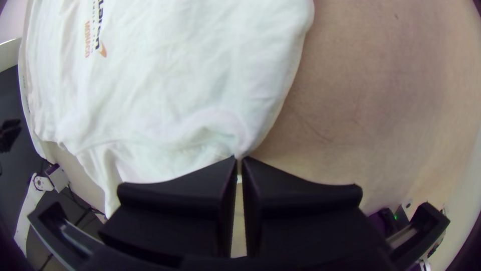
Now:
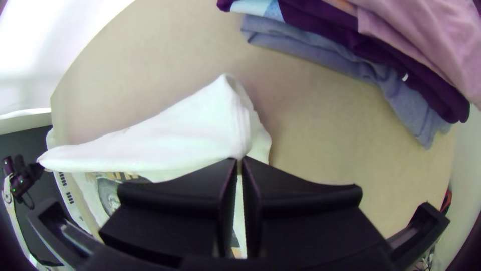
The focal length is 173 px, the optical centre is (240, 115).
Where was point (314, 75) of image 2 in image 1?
out of view
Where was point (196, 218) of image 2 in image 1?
on the gripper
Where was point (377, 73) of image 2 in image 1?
out of view
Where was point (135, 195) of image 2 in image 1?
on the gripper
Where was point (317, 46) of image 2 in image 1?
out of view
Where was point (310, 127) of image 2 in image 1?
out of view
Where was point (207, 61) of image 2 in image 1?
out of view
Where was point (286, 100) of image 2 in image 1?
out of view
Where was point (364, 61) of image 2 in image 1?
out of view
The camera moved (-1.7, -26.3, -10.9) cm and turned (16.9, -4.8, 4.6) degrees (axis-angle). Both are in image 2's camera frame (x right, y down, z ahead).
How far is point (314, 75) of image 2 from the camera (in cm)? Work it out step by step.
Match in image 1: out of view, so can't triangulate
Estimated depth ≈ 16.5 cm
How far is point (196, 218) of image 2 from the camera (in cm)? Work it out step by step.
Match in image 1: it moves with the camera, so can't triangulate
Estimated depth ≈ 3.7 cm
